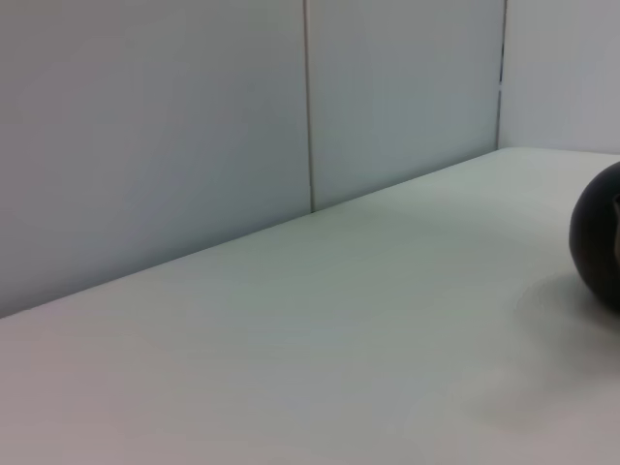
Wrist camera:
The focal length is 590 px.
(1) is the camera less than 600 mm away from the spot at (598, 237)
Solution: Yes.
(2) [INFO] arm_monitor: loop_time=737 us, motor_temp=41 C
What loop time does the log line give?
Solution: The log line gives a loop time of 737 us.
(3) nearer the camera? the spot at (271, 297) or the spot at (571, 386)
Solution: spot at (571, 386)
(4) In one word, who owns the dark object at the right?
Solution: Unknown
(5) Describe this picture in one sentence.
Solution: A pale, flat surface runs up to light grey upright panels, with part of a dark, rounded object showing at the right edge.
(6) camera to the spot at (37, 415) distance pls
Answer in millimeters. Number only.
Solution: 291
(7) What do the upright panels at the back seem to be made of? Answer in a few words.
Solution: Smooth, pale sheet material
